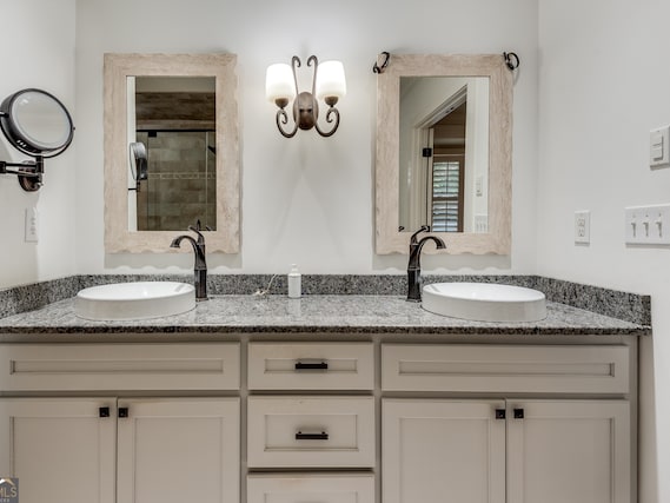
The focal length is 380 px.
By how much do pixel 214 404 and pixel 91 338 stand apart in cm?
42

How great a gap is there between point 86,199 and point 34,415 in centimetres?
89

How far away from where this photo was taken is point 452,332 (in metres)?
1.15

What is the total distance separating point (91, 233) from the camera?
63.3 inches

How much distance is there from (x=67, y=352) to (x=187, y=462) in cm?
49

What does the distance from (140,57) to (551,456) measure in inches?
82.6

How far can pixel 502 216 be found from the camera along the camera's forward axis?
168 centimetres

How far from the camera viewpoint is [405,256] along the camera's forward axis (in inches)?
66.0

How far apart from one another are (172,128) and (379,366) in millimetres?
1281

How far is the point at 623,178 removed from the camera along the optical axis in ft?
4.08

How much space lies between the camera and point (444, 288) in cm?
156

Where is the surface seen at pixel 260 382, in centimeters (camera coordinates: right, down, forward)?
(-23, 39, 115)

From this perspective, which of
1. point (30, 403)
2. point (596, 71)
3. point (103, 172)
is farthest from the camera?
point (103, 172)

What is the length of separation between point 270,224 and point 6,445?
1.13 metres

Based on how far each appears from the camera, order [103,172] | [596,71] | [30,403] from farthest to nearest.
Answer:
1. [103,172]
2. [596,71]
3. [30,403]

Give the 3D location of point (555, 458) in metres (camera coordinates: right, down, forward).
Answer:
(0.66, 0.62, 1.17)

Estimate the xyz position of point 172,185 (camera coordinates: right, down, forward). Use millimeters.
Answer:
(-692, -280, 1601)

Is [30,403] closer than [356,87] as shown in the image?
Yes

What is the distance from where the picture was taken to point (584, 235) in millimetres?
1414

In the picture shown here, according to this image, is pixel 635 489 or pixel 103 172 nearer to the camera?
pixel 635 489

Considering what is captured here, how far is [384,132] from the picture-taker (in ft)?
5.37

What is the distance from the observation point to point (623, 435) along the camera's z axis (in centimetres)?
118
